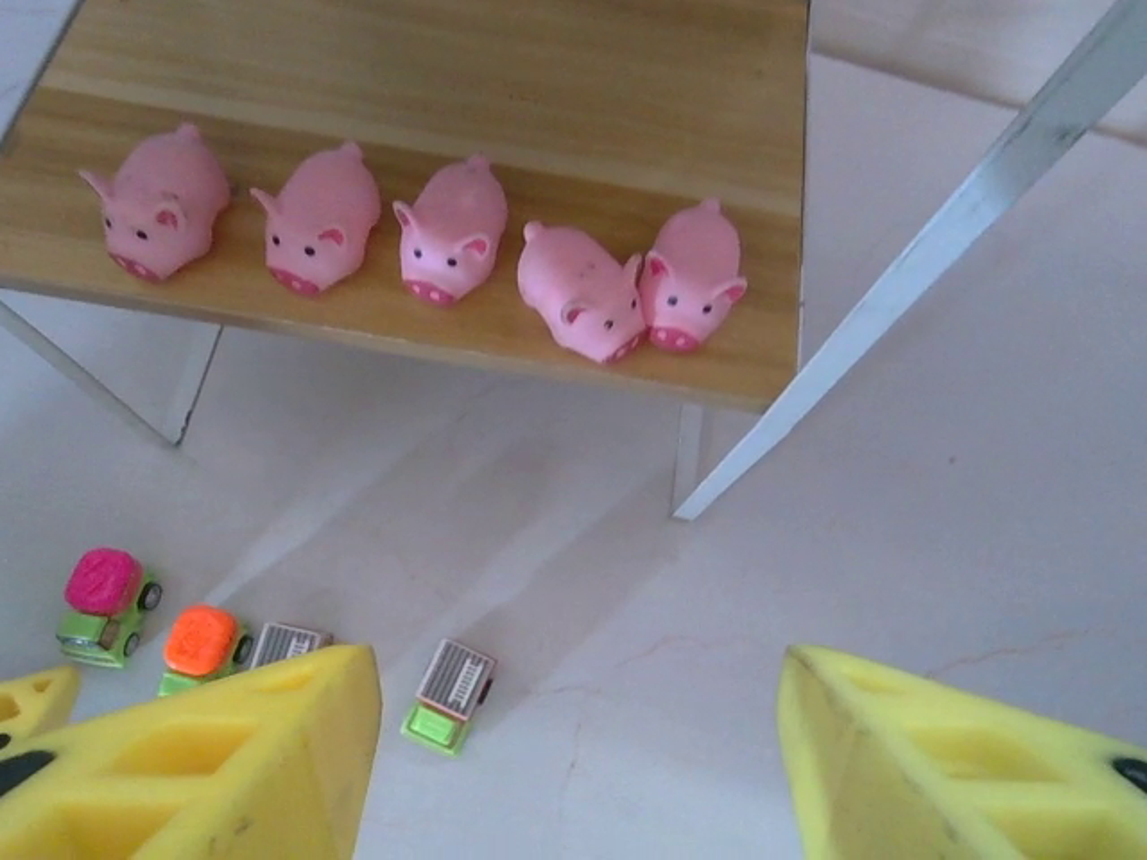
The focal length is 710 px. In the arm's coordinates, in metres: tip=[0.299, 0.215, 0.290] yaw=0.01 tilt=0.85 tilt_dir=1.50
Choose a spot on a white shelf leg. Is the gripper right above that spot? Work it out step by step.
White shelf leg: at (1104, 63)
Going straight down, the gripper lands at: (525, 702)
Gap right in the image ≈ 0.076 m
Gap up in the image ≈ 0.087 m
Image right, in the arm's axes = (cos(yaw), sin(yaw)) = (cos(0.01), sin(0.01)) = (1.000, 0.010)
Image up, in the arm's axes = (-sin(yaw), cos(yaw)) = (-0.010, 1.000)
Move = gap right × image right + gap up × image up = 0.076 × (1.000, 0.010) + 0.087 × (-0.010, 1.000) = (0.075, 0.088) m
New position = tip + move = (0.299, 0.215) + (0.075, 0.088) = (0.374, 0.303) m
Length of the move = √(0.075² + 0.088²) = 0.116 m
Lined up (within 0.02 m)? 0.116 ≥ 0.02, so no
